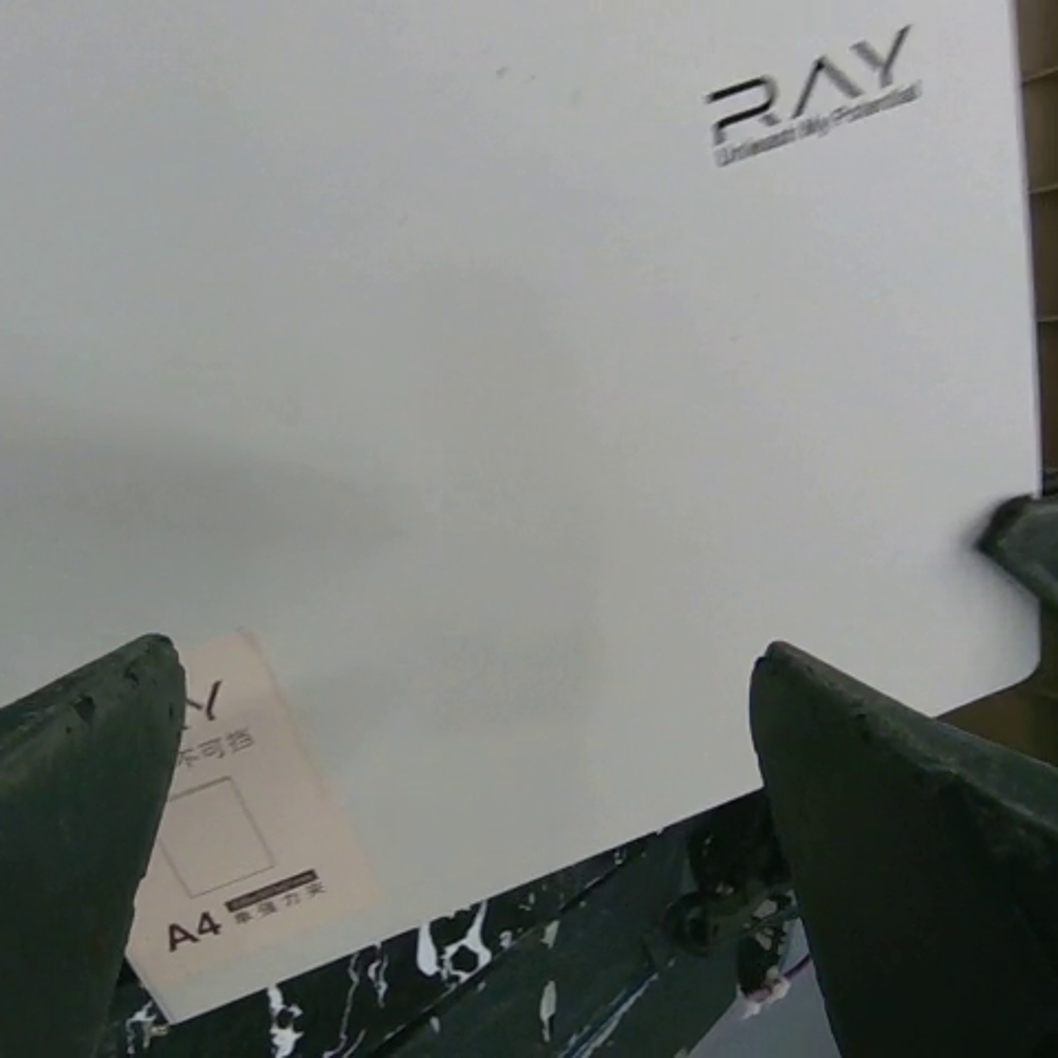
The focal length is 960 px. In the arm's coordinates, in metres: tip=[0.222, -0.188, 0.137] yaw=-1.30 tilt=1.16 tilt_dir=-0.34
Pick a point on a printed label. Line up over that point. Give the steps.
Printed label: pixel (258, 871)
Where the gripper would land: (211, 622)
Error right in the image ≈ 0.024 m
Error up in the image ≈ -0.061 m
Image right, in the arm's axes = (cos(yaw), sin(yaw)) = (cos(-1.30), sin(-1.30)) = (0.267, -0.964)
Image up, in the arm's axes = (-sin(yaw), cos(yaw)) = (0.964, 0.267)
Move = error right · image right + error up · image up = 0.024 · (0.267, -0.964) + (-0.061) · (0.964, 0.267) = (-0.052, -0.039) m
Goal = tip + move = (0.222, -0.188) + (-0.052, -0.039) = (0.170, -0.227) m
Length of the move = √((-0.052)² + (-0.039)²) = 0.065 m
Lined up already (within 0.02 m)? 0.065 ≥ 0.02, so no
